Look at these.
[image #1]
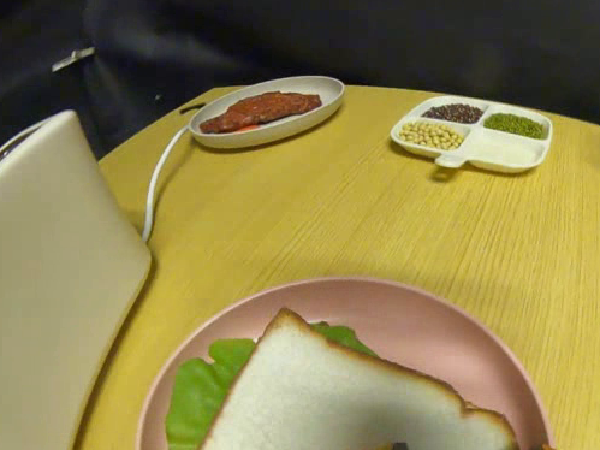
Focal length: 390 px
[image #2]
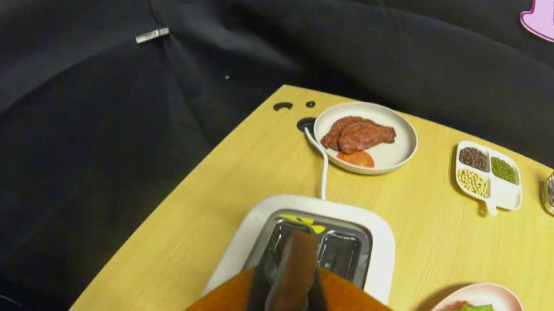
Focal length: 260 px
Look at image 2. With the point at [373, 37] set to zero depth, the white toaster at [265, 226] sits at -11.7 inches.
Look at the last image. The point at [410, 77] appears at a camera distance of 20.1 inches.
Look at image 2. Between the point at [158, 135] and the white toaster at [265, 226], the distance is 25.5 inches.
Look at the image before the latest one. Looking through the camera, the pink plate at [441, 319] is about 7.5 inches away.
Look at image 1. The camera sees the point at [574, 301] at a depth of 8.1 inches.
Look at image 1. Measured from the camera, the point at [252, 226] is 13.1 inches away.
